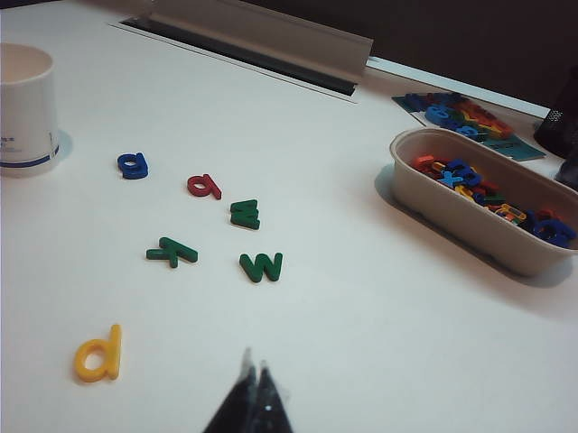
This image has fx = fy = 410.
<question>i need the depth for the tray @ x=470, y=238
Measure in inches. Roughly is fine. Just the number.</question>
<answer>14</answer>
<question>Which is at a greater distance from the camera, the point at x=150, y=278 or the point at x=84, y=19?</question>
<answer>point at x=84, y=19</answer>
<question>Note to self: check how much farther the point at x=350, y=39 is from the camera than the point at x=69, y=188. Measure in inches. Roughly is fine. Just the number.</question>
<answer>11</answer>
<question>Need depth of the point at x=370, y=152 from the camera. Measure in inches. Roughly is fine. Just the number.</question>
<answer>18</answer>
